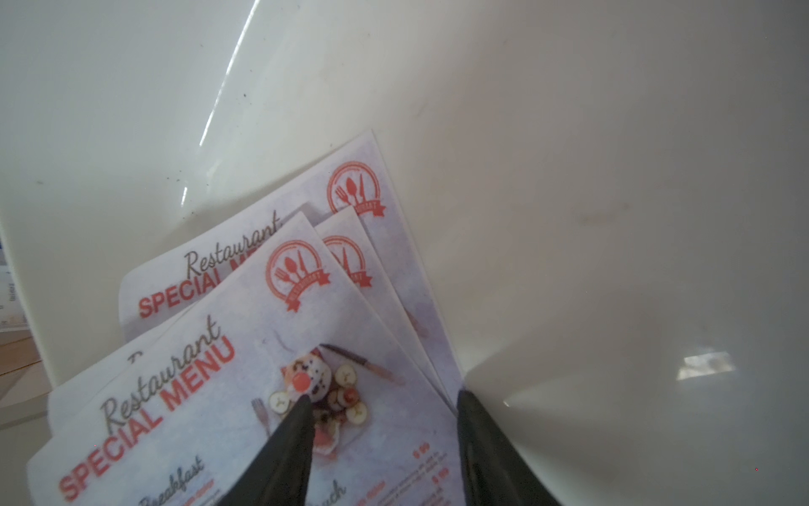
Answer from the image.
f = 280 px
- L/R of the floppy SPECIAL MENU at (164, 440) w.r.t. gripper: left
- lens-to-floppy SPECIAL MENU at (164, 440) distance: 11 centimeters
